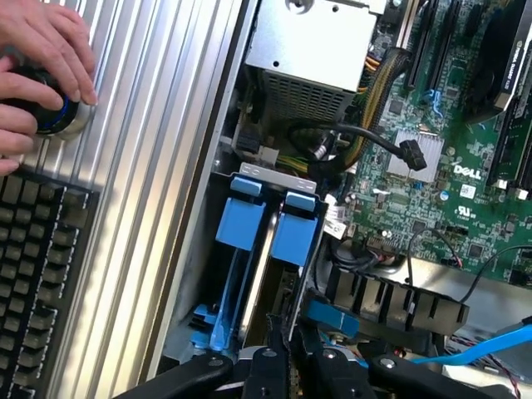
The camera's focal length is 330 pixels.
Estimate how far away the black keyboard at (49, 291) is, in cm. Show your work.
Actual span ≈ 21.2 cm
Edge pixels: (49, 179), (49, 378)
Span in the image = 378 - 179 = 199 px
Distance = focal length × actual span / span in the image = 330 × 21.2 / 199 = 35.2 cm
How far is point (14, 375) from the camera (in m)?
0.324
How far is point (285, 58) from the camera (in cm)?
17.6
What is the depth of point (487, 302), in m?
0.326
